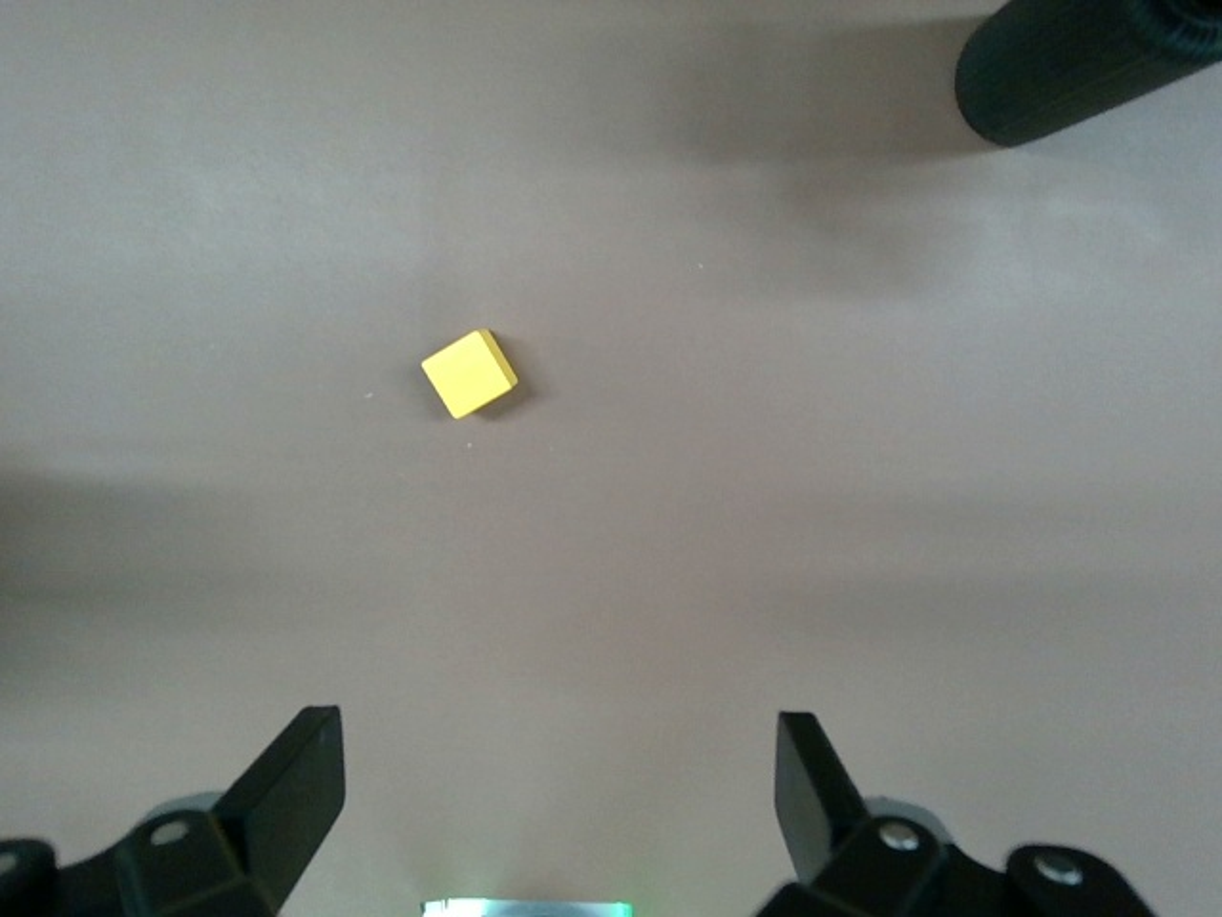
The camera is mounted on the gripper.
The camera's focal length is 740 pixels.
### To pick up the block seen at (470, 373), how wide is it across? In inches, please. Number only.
2.2

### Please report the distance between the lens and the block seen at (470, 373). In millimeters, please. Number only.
543

